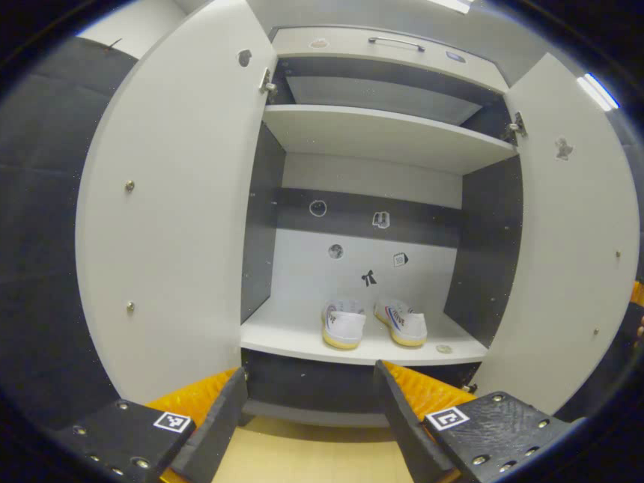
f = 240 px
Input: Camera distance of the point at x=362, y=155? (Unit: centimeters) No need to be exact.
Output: about 59cm
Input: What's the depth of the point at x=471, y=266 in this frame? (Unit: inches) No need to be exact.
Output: about 21in
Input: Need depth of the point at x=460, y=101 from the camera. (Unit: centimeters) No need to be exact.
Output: about 42cm
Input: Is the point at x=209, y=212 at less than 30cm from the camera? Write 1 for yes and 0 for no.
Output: 1
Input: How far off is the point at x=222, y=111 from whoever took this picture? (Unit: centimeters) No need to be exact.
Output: about 22cm
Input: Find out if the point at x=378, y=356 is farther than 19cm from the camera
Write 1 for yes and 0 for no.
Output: 1
